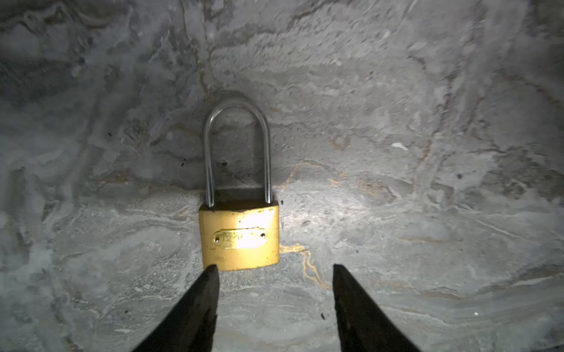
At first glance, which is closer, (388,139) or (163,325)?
(163,325)

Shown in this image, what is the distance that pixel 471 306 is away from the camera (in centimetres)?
20.4

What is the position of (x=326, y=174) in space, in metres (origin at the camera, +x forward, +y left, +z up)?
(0.156, -0.039, -0.007)

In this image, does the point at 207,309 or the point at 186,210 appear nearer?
the point at 207,309

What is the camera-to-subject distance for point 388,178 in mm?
164

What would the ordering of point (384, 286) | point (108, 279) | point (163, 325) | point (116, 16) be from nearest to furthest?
point (163, 325) < point (116, 16) < point (108, 279) < point (384, 286)

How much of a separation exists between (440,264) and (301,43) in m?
0.22

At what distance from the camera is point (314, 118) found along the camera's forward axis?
5.77 inches

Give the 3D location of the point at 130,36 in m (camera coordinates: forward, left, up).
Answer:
(0.122, 0.091, 0.074)

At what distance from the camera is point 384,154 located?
0.16 meters

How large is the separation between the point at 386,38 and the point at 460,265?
20.9 cm

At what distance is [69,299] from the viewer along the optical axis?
0.15 metres

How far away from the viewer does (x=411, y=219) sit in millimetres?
175

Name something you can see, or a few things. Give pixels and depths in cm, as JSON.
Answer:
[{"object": "brass padlock", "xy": [239, 238], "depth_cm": 14.0}]

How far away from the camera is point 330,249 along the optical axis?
0.559 feet

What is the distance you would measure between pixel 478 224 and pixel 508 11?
0.17 m

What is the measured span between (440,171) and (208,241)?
0.644ft

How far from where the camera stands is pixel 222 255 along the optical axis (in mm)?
142
